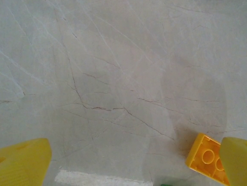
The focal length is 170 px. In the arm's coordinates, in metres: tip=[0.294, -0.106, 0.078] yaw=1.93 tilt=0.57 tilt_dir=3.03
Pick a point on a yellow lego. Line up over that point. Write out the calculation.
Yellow lego: pixel (206, 155)
Spot straight below the gripper: (116, 125)
Gap right in the image ≈ 0.078 m
Gap up in the image ≈ -0.027 m
Image right, in the arm's axes = (cos(yaw), sin(yaw)) = (cos(1.93), sin(1.93)) = (-0.352, 0.936)
Image up, in the arm's axes = (-sin(yaw), cos(yaw)) = (-0.936, -0.352)
Move = gap right · image right + gap up · image up = 0.078 · (-0.352, 0.936) + (-0.027) · (-0.936, -0.352) = (-0.002, 0.083) m
Goal = tip + move = (0.294, -0.106) + (-0.002, 0.083) = (0.292, -0.023) m
Length of the move = √((-0.002)² + 0.083²) = 0.083 m
Lined up already (within 0.02 m)? 0.083 ≥ 0.02, so no
